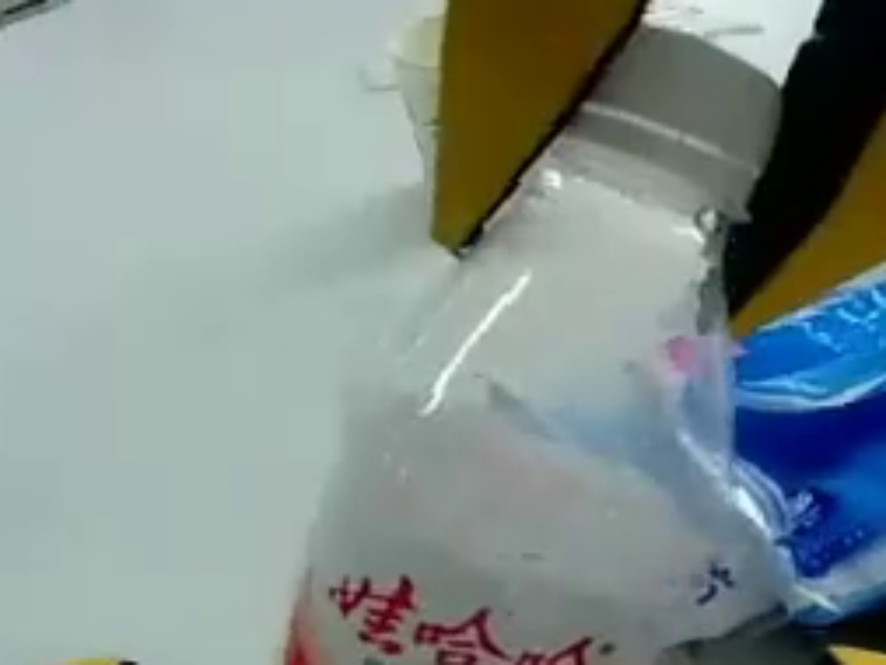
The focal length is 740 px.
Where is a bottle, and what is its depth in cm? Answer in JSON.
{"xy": [527, 509], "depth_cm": 8.0}
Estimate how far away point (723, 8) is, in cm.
51.9
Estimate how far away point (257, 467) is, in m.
0.240
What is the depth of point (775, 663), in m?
0.173
